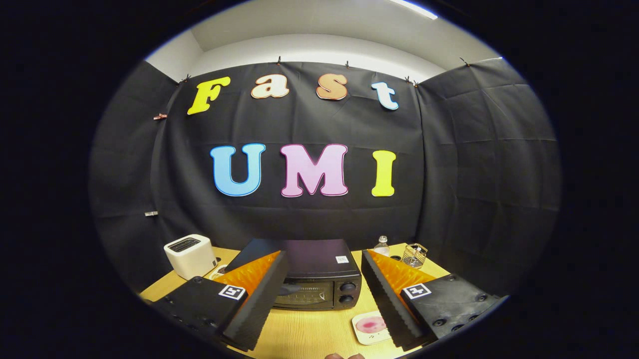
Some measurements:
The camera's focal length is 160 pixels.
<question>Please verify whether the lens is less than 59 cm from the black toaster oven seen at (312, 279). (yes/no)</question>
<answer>Yes.</answer>
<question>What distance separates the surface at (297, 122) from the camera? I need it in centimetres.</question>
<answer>82 cm.</answer>
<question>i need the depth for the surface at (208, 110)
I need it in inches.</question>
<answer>28 in.</answer>
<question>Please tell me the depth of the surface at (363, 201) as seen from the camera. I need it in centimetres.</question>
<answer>90 cm.</answer>
